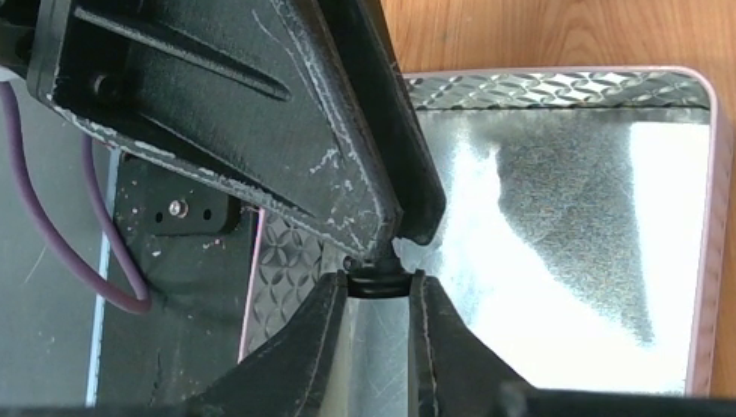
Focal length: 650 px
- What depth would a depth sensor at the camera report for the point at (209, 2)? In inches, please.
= 5.3
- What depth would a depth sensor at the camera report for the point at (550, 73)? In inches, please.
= 8.6
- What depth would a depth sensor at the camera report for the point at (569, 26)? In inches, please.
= 10.4
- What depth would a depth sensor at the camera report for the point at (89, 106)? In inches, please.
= 5.7
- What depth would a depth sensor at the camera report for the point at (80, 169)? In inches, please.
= 17.2
